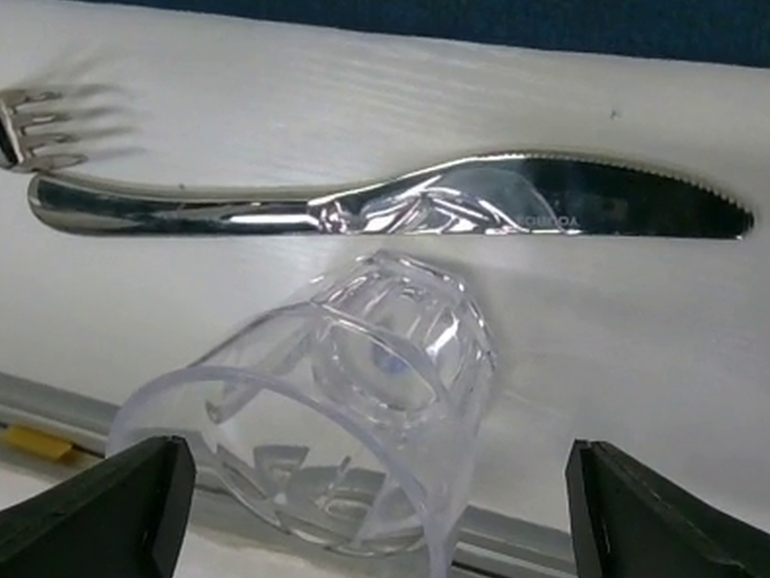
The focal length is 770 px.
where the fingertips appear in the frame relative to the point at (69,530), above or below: above
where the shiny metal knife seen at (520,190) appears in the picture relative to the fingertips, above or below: above
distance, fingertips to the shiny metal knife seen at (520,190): 9.3 cm
